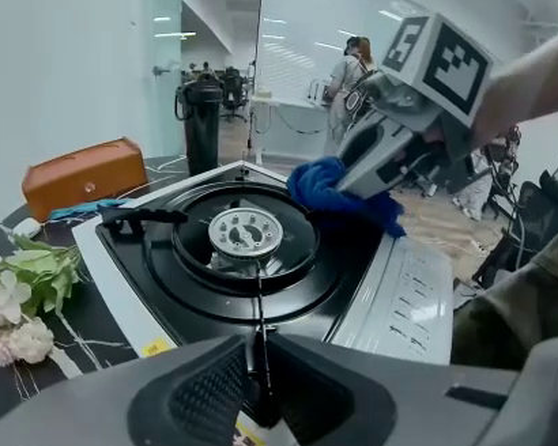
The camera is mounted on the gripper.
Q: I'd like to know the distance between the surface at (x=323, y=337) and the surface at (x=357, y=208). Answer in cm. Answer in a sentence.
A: The surface at (x=323, y=337) and the surface at (x=357, y=208) sit about 12.2cm from each other.
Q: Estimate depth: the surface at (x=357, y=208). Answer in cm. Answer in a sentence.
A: In camera coordinates, the surface at (x=357, y=208) has a depth of 19.3cm.
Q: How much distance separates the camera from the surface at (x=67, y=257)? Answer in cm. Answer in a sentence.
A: In camera coordinates, the surface at (x=67, y=257) has a depth of 17.1cm.
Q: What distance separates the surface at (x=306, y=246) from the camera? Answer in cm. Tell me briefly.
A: The surface at (x=306, y=246) lies at roughly 18.0cm from the camera.
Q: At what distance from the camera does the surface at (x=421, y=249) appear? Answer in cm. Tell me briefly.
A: The surface at (x=421, y=249) lies at roughly 20.3cm from the camera.
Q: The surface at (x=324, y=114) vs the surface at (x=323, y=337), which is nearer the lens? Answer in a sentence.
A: In this photo, of the surface at (x=324, y=114) and the surface at (x=323, y=337), the one closer to the camera is the surface at (x=323, y=337).
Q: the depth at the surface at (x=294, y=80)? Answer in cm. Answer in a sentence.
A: The distance between the lens and the surface at (x=294, y=80) is 216.0cm.
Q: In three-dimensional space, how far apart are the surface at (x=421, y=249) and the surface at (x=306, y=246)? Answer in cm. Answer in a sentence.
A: The real-world distance between the surface at (x=421, y=249) and the surface at (x=306, y=246) is approximately 13.2cm.
